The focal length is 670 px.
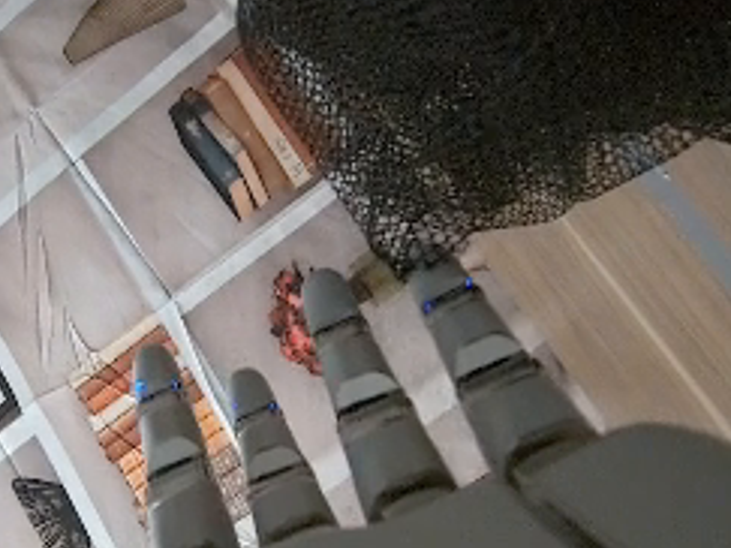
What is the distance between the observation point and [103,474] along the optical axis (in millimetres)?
557

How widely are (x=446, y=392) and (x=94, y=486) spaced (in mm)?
316

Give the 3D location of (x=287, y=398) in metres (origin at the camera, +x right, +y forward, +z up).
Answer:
(-0.068, 0.575, -0.099)

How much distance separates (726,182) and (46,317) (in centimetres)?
50.8

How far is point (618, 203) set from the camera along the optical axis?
370 mm

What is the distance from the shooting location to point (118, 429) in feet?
1.849

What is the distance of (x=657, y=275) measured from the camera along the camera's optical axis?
14.97 inches

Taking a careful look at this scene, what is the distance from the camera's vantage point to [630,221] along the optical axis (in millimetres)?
372

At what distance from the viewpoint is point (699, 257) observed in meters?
0.341

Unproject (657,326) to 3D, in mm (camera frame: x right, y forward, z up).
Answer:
(149, 415, -30)

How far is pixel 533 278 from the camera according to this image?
20.59 inches

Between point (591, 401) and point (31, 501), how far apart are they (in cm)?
48.3

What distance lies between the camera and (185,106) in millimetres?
611

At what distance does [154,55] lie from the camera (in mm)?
618

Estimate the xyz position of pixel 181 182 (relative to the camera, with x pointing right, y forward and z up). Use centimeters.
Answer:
(-16.6, 60.1, 7.7)
